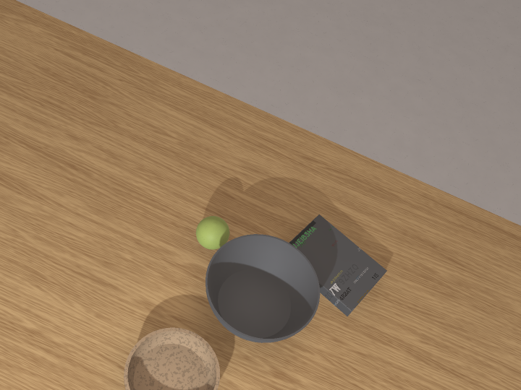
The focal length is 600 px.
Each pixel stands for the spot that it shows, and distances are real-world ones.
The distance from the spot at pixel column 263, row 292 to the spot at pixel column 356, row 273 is 118 millimetres.
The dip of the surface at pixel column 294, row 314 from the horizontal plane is 62 deg.
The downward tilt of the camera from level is 53 deg.
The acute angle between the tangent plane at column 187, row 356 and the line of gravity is 90 deg.
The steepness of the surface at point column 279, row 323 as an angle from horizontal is 0 deg.
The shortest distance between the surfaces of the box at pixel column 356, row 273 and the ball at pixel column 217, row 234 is 65 millimetres.
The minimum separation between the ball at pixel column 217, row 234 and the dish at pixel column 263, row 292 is 18 millimetres.
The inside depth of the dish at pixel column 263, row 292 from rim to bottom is 47 millimetres.
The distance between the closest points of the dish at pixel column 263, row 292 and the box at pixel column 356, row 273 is 16 millimetres.
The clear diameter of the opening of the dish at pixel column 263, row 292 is 123 millimetres.
